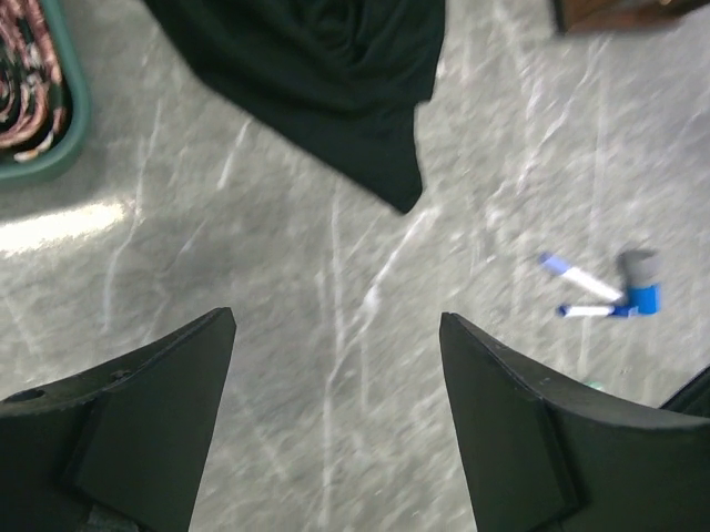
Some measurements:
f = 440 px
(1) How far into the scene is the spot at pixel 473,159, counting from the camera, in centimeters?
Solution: 35.9 cm
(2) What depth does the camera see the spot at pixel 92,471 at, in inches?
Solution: 2.7 in
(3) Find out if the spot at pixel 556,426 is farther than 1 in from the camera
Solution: yes
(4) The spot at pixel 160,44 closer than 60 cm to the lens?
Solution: yes
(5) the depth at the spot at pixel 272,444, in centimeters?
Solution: 28.9 cm
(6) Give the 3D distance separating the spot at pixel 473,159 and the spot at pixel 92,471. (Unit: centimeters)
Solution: 34.6 cm
